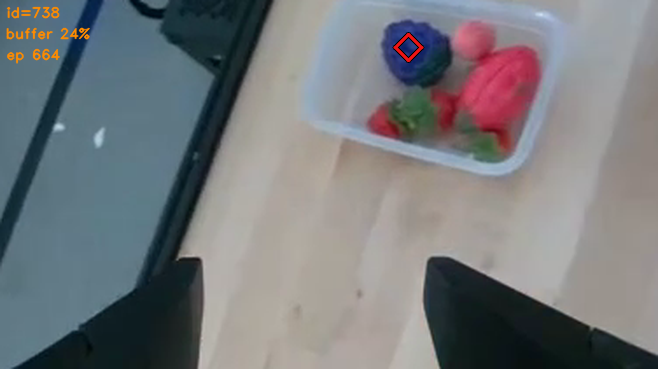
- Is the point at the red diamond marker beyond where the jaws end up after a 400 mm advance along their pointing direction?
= no
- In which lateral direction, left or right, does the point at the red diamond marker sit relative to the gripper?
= right
